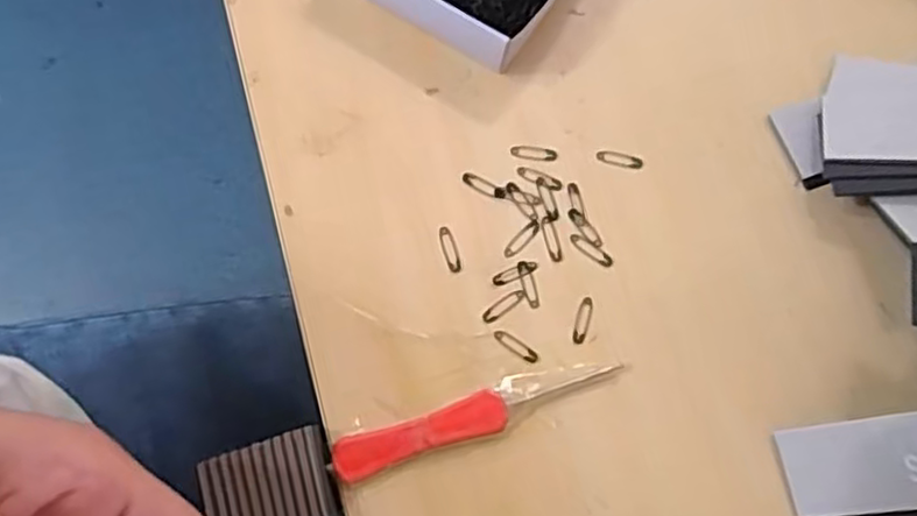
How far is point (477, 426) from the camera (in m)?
0.281
